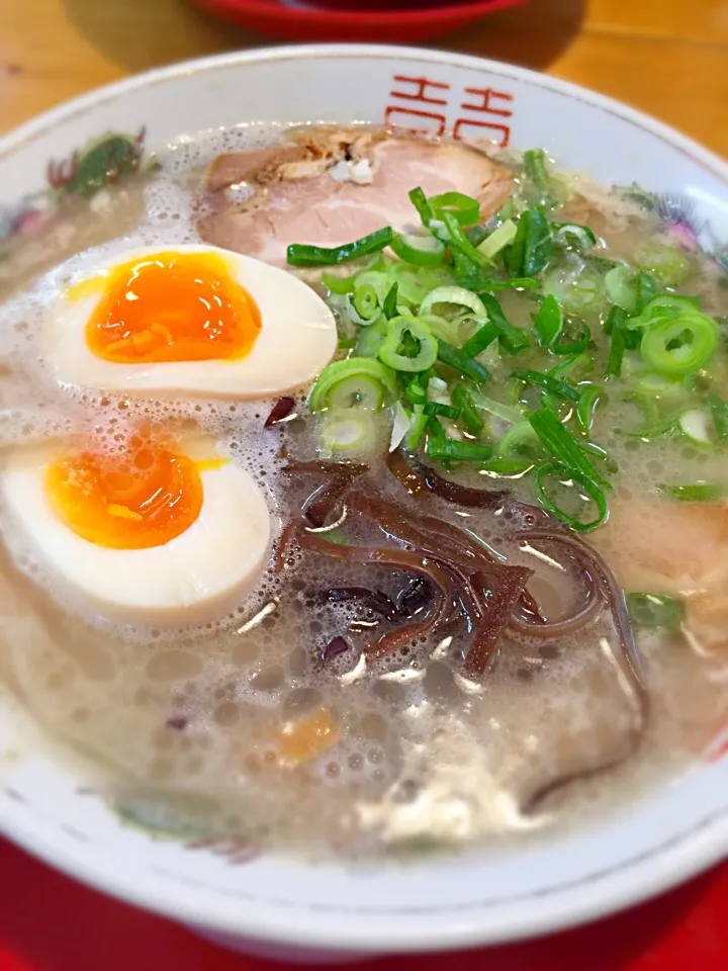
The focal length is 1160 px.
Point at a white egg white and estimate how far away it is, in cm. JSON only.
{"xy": [233, 378], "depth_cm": 21.4}
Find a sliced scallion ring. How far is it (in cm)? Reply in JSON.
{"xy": [353, 385], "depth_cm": 21.7}
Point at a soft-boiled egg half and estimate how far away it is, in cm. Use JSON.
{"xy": [189, 326], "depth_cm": 21.7}
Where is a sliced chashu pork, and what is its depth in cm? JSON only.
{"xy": [334, 188], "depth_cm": 25.5}
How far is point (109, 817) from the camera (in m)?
0.167
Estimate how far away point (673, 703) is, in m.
0.188
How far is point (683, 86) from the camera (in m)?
0.300
